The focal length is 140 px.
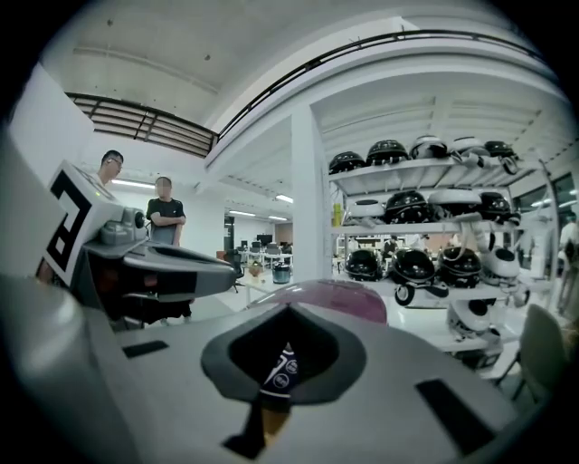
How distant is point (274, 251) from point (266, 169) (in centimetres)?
330.3

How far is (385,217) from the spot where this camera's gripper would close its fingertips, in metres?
1.036

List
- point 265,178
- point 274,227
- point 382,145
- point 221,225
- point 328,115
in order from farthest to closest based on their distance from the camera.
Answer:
1. point 274,227
2. point 221,225
3. point 265,178
4. point 328,115
5. point 382,145

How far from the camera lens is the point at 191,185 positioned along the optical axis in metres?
3.172

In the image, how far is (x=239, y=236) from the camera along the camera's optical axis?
6.423 m

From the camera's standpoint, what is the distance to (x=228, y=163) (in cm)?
201.5

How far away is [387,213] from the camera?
850 mm

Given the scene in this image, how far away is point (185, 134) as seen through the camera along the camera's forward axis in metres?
2.176

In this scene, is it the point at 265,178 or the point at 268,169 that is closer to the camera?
the point at 268,169

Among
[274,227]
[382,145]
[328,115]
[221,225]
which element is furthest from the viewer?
[274,227]

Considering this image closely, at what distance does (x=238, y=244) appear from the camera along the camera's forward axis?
21.114 feet

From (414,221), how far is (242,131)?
2245 millimetres

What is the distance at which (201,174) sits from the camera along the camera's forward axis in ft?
8.031

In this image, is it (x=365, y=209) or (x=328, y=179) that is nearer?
(x=365, y=209)

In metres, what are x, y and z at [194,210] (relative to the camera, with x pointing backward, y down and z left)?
(-3.286, -0.642, 2.656)

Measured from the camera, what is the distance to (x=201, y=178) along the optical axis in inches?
99.68

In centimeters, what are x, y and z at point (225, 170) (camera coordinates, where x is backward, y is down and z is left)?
(-224.2, -115.9, 118.7)

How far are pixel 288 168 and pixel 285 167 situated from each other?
0.067 meters

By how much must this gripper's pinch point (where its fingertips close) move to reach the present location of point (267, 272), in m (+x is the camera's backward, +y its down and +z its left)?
(-5.476, 1.561, 0.962)

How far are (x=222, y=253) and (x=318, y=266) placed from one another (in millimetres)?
3627

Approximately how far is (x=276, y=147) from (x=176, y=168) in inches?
78.86

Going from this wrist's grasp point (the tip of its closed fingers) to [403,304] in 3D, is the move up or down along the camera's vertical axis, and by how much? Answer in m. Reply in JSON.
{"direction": "down", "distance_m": 0.352}

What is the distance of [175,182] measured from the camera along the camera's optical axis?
2.823 metres

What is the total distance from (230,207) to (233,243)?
6.389 feet

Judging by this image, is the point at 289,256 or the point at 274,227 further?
the point at 274,227

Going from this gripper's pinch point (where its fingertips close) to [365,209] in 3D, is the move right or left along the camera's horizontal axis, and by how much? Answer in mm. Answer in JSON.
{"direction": "right", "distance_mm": 533}

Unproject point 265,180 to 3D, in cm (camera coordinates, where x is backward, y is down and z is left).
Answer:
(-326.4, -133.3, 62.3)
